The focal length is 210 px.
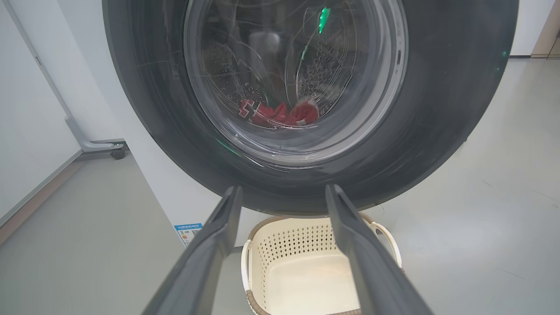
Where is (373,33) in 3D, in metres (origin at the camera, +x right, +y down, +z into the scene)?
(0.140, -0.205, 0.318)

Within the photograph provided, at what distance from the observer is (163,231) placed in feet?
1.812

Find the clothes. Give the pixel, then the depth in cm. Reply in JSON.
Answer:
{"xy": [280, 114], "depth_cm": 41.6}

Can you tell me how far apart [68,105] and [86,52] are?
813 mm

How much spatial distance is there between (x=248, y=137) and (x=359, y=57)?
9.11 inches

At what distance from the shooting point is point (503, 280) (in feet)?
1.727

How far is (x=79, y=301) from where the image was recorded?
1.341ft

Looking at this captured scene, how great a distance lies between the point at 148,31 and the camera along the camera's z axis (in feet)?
0.790

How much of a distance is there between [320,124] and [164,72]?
0.270 m

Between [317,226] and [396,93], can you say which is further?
[317,226]

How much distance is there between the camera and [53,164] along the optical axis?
2.516ft

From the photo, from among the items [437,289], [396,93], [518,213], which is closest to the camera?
[396,93]

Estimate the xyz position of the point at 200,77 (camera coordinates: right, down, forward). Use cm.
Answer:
(-12.5, -13.9, 32.5)

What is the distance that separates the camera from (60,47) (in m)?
0.688

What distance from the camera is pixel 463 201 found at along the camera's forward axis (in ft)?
2.455

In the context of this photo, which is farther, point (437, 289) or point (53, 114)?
point (53, 114)

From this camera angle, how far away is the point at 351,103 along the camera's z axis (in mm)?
384

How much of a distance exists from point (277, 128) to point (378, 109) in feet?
0.589
